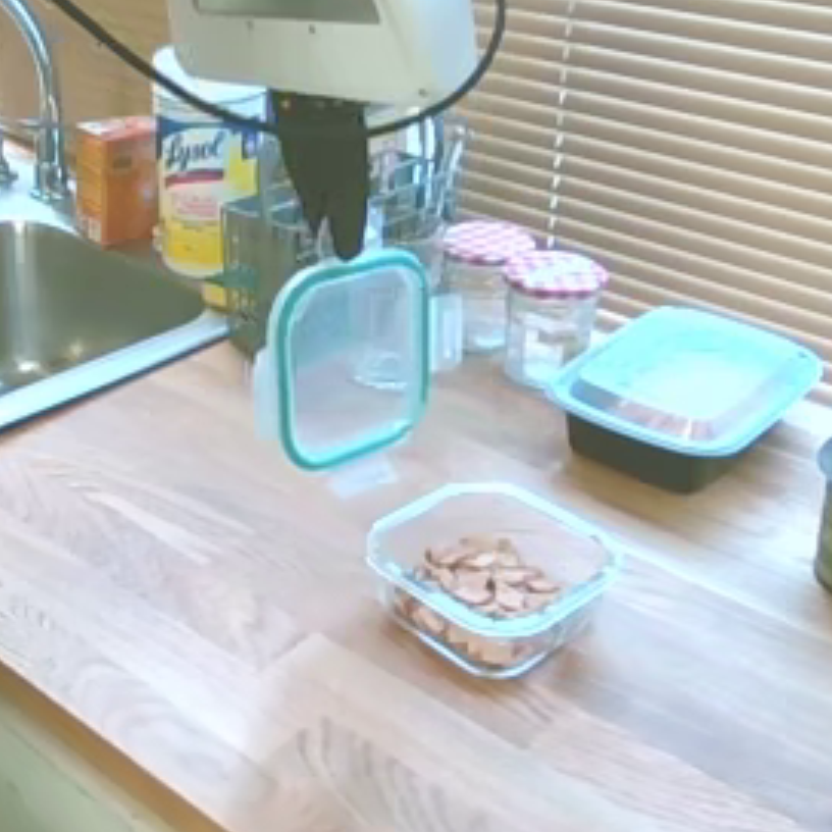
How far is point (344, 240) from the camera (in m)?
0.677
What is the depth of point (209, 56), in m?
0.671
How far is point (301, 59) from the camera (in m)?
0.616
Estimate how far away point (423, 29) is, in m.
0.547
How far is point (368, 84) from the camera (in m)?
0.588
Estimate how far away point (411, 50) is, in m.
0.553
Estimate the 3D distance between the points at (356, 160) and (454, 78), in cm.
9.9
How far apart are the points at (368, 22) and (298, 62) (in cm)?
6.0
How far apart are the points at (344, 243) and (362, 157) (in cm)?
5.0
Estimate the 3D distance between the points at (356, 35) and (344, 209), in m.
0.110
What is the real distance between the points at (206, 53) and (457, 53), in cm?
17.0
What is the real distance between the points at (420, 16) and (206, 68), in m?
0.174
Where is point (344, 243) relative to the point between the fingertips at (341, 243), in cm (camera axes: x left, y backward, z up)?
-0.1, 1.4, -0.2
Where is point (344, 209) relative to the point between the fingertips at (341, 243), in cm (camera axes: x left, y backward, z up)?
-0.1, 2.7, 1.4
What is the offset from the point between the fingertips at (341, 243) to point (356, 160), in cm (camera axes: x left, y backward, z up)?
-0.7, 3.8, 3.9
